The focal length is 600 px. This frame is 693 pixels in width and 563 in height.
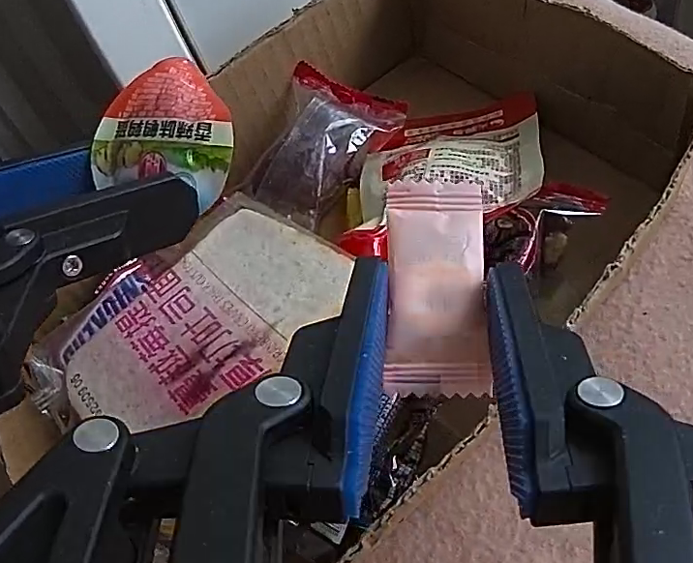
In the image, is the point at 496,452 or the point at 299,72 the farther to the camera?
the point at 299,72

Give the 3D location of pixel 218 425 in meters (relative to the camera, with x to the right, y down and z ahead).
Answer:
(-0.017, 0.020, 0.078)

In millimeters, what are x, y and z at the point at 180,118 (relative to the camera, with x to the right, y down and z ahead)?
(-44, -40, 147)

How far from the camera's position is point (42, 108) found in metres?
0.371

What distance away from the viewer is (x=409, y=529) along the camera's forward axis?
190 millimetres

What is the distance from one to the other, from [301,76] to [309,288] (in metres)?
0.114

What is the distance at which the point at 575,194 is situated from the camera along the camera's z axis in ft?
0.642

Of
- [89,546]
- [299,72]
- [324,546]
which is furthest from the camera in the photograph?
[299,72]

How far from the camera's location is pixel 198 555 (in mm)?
59

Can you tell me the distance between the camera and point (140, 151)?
0.146 meters

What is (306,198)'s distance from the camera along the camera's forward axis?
22.7 centimetres

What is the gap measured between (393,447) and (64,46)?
12.87 inches

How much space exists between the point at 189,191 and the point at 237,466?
0.088 metres

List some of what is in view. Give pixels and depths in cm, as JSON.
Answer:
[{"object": "pale pink wrapper", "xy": [435, 290], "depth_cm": 12.2}, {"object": "white-and-red packet", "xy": [476, 164], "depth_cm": 21.1}]

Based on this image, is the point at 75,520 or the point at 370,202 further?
the point at 370,202

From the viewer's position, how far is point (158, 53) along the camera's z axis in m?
0.260

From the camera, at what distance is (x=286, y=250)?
0.651 ft

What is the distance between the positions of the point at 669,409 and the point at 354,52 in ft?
0.677
